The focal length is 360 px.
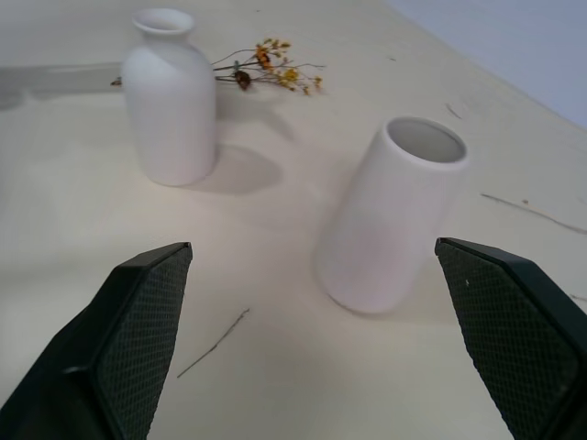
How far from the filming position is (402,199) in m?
0.206

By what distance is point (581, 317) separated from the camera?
62 millimetres

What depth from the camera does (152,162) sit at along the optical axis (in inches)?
12.58

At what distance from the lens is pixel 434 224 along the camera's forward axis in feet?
0.718

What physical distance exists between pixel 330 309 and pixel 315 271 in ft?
0.109

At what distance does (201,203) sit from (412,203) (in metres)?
0.194

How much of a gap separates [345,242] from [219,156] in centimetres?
18.3

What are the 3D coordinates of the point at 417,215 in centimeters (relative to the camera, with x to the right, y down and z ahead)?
(7.5, -0.2, 21.0)

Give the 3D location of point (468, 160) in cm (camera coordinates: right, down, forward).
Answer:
(10.0, -3.3, 20.0)

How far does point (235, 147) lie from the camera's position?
1.258 ft

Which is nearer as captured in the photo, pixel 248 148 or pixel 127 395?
pixel 127 395

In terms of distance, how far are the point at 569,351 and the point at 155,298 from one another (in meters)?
0.076

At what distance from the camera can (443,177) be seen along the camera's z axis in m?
0.194

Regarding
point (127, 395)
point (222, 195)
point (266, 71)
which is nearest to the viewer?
point (127, 395)

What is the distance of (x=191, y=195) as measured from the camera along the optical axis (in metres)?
0.333

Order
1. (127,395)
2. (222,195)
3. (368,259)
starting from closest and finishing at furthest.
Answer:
(127,395) → (368,259) → (222,195)

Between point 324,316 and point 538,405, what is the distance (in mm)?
207

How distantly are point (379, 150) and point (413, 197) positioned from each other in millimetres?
33

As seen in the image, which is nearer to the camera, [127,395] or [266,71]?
[127,395]

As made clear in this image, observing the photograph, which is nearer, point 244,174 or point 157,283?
point 157,283

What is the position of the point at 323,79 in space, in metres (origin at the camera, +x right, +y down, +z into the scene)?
(0.049, -0.197, 0.505)

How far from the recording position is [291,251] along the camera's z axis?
30.4 centimetres

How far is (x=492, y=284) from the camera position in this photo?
0.077 metres
